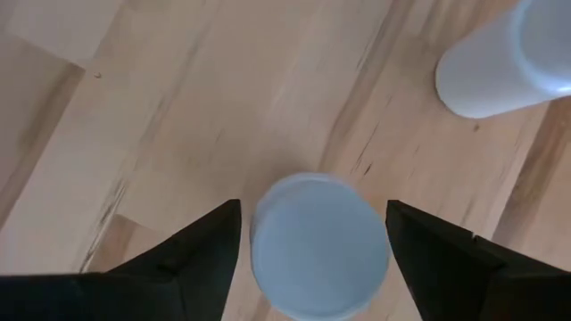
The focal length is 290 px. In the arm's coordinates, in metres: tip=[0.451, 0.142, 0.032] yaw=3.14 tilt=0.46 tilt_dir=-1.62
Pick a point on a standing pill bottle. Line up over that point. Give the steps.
Standing pill bottle: pixel (318, 244)
Going straight down, the gripper lands at: (318, 210)
Gap right in the image ≈ -0.002 m
Gap up in the image ≈ -0.009 m
Image right, in the arm's axes = (cos(yaw), sin(yaw)) = (cos(3.14), sin(3.14)) = (-1.000, 0.002)
Image up, in the arm's axes = (-sin(yaw), cos(yaw)) = (-0.002, -1.000)
Move = gap right * image right + gap up * image up = -0.002 * (-1.000, 0.002) + (-0.009) * (-0.002, -1.000) = (0.002, 0.009) m
Target = tip + move = (0.451, 0.142) + (0.002, 0.009) = (0.453, 0.151) m
Length of the move = sqrt(0.002^2 + 0.009^2) = 0.009 m
Lined up before the move (within 0.02 m)? 0.009 < 0.02, so yes
